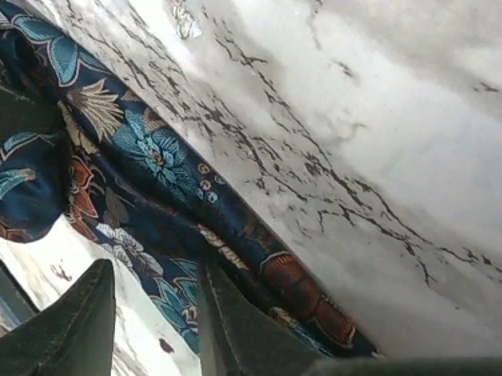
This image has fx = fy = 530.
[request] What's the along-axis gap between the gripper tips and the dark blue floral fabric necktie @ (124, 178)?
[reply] 2.1 centimeters
